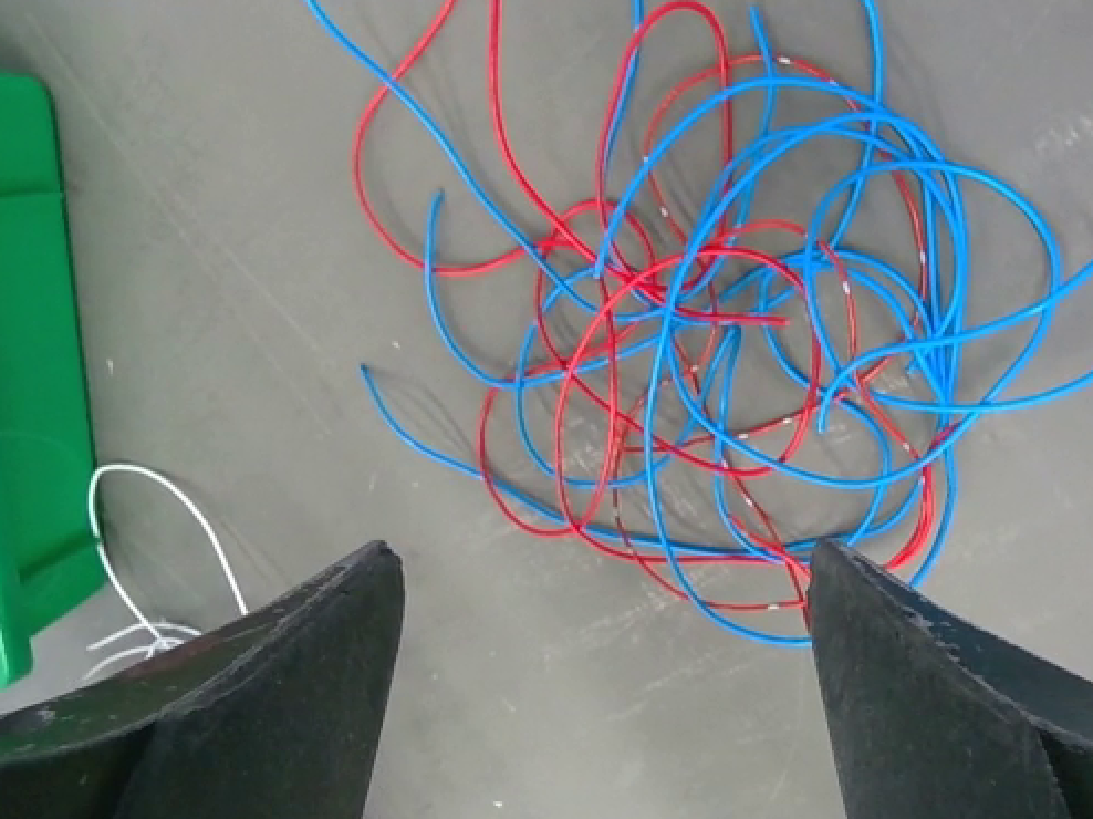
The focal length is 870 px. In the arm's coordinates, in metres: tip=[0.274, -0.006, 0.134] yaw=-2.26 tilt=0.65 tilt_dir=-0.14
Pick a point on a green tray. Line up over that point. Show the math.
Green tray: at (9, 563)
Spot straight below the gripper: (760, 382)
Offset right in the image ≈ -0.273 m
Offset up in the image ≈ -0.087 m
Image right, in the arm's axes = (cos(yaw), sin(yaw)) = (cos(-2.26), sin(-2.26)) = (-0.636, -0.772)
Image up, in the arm's axes = (-sin(yaw), cos(yaw)) = (0.772, -0.636)
Move = offset right × image right + offset up × image up = -0.273 × (-0.636, -0.772) + (-0.087) × (0.772, -0.636) = (0.106, 0.266) m
Target = tip + move = (0.274, -0.006) + (0.106, 0.266) = (0.380, 0.260) m
Distance to move = √(0.106² + 0.266²) = 0.286 m
Lined up to begin with (within 0.02 m)? 0.286 ≥ 0.02, so no
